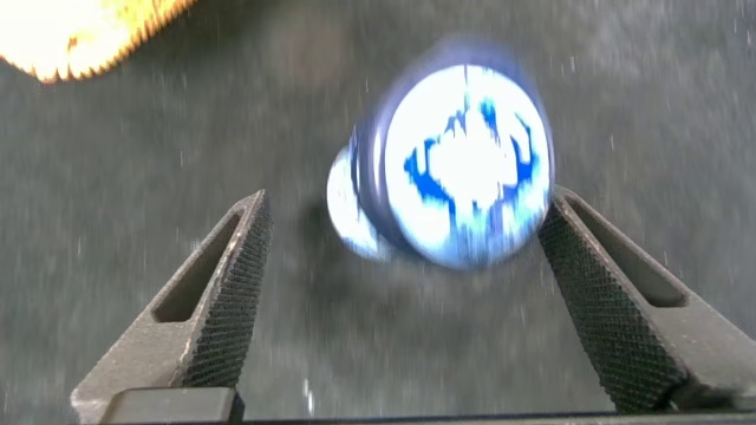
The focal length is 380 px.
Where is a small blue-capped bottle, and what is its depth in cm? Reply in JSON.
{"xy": [442, 176], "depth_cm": 8.1}
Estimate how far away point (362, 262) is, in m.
0.157
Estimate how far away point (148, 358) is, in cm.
6.7
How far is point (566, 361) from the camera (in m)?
0.173
